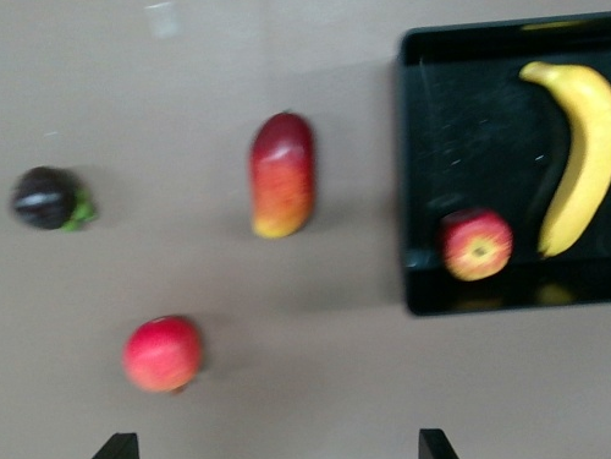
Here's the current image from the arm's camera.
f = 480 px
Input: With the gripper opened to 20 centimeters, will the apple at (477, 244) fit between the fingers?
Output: Yes.
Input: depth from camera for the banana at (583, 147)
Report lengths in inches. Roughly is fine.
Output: I'd say 18 inches.
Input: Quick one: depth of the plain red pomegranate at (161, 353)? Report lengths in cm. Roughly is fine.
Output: About 49 centimeters from the camera.
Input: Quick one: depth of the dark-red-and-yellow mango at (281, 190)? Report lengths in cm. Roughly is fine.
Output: Roughly 44 centimeters from the viewpoint.
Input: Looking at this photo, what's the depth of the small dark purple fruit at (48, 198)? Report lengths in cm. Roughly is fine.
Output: Its depth is about 45 centimeters.
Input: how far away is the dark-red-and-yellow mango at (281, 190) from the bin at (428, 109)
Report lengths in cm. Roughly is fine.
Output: Around 17 centimeters, point to point.
